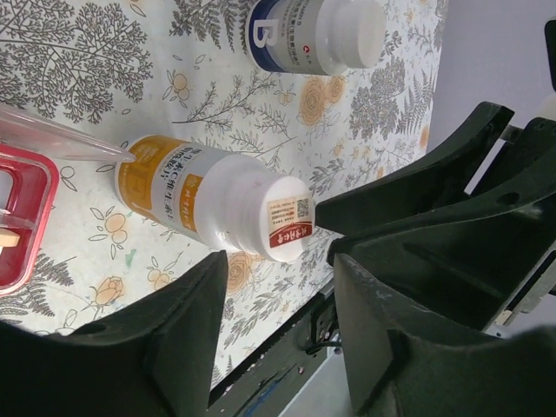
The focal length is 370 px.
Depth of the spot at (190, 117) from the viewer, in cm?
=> 24.7 cm from the camera.
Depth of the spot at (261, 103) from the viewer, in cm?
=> 29.7 cm from the camera.
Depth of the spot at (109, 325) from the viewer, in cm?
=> 7.4 cm from the camera.
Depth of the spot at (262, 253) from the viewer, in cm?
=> 16.2 cm from the camera.
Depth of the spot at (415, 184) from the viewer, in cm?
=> 20.5 cm from the camera.
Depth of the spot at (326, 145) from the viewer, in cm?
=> 39.3 cm from the camera.
